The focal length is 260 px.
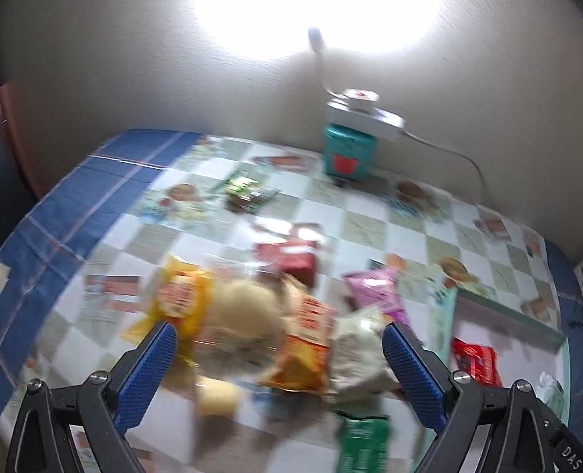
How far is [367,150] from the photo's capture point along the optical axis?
0.38 metres

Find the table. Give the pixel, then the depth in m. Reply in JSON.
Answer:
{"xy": [112, 198], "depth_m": 0.361}

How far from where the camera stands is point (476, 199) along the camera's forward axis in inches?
16.97

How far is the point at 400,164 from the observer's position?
17.61 inches

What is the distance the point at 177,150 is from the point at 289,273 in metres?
0.37

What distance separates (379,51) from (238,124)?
1.018 feet

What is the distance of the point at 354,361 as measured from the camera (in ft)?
0.67

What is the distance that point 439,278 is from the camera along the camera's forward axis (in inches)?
12.02

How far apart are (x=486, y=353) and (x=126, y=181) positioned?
591mm

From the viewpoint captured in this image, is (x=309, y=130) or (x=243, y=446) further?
(x=309, y=130)

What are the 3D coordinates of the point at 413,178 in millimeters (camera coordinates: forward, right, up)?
(456, 240, 116)

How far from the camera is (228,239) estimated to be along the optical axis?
0.32 metres

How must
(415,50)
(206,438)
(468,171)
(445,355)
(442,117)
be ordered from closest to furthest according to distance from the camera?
(206,438) < (445,355) < (415,50) < (442,117) < (468,171)

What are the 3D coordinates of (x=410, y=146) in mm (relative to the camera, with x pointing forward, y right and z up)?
(419, 219, 168)

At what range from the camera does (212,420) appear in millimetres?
177

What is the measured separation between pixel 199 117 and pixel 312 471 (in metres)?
0.62

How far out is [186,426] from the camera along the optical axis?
16.9 centimetres

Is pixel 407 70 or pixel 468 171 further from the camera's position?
pixel 468 171
